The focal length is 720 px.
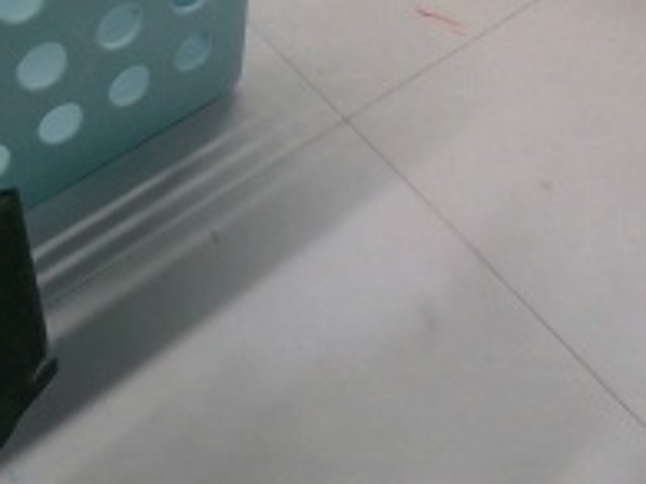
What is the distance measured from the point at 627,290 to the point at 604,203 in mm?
22

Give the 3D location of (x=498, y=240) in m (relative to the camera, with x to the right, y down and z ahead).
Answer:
(0.039, 0.000, 0.157)

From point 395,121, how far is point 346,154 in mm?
16

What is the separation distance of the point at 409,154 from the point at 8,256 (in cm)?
10.4

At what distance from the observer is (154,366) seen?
13.7 centimetres

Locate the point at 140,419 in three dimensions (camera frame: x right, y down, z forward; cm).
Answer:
(-3.4, 3.3, 13.2)

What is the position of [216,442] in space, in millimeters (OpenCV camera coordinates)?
(-19, 37, 131)

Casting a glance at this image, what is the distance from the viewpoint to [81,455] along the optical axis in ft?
0.419

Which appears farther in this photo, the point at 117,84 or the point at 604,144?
the point at 604,144

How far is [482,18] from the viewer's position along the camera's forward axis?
190mm

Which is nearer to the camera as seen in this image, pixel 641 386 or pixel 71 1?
pixel 71 1

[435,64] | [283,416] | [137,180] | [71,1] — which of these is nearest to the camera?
[71,1]

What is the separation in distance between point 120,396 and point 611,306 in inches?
4.02

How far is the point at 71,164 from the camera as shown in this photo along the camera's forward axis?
14.6 centimetres

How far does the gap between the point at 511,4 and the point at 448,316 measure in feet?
0.307

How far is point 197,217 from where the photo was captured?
15.3cm

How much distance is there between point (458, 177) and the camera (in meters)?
0.164

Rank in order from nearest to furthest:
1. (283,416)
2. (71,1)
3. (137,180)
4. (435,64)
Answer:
(71,1) → (283,416) → (137,180) → (435,64)

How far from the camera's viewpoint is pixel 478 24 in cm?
18.8

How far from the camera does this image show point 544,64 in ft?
0.603

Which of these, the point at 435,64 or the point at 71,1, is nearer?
the point at 71,1

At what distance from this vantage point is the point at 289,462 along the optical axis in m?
0.130

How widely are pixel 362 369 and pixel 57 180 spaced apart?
0.238ft
